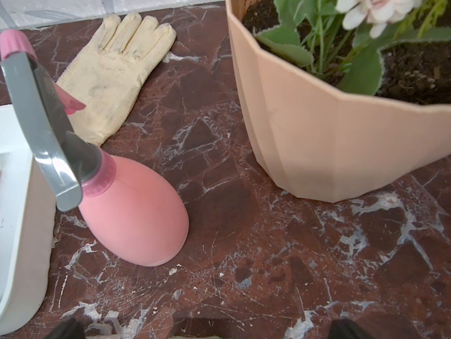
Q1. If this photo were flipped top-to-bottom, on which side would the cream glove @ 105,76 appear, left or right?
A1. left

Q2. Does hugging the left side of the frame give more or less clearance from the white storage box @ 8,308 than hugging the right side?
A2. less

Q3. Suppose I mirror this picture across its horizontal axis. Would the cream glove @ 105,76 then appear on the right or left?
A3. left

